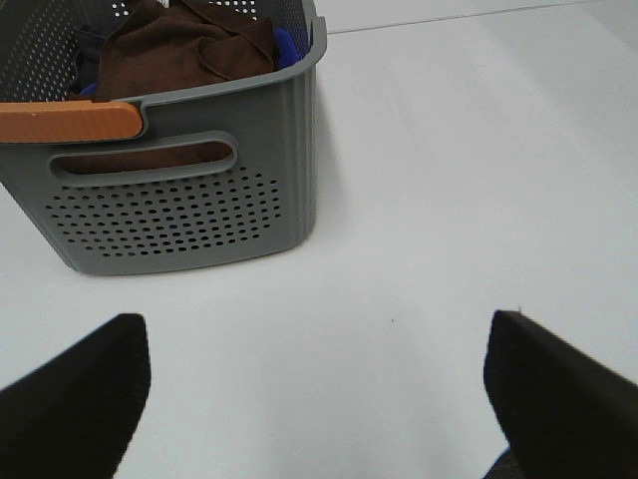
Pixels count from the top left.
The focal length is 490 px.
### Sorting detections by x descending, would the orange handle come before or after an object sitting exactly at the image centre?
after

### Dragging the orange handle to the right in the image: toward the centre or away from the centre?
toward the centre

